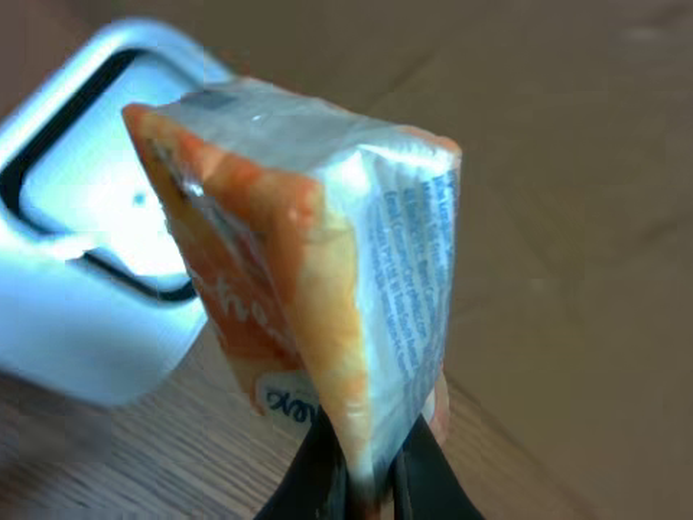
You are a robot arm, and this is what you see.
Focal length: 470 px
### What is the distance between the camera and the spot at <142, 237>, in m?
0.167 metres.

### Under 0.3 metres from the camera, the white scanner seen at <64, 275>? Write 1 for yes and 0 for no.
1

### Check which of the spot at <530, 215> and the spot at <74, 273> is farther from the camera.
The spot at <530, 215>.

### Depth reading at the spot at <601, 244>, in m?
0.245 metres.

### quick q: the spot at <316, 48> under 0.38 metres from the cam? Write 1 for yes and 0 for no.
1

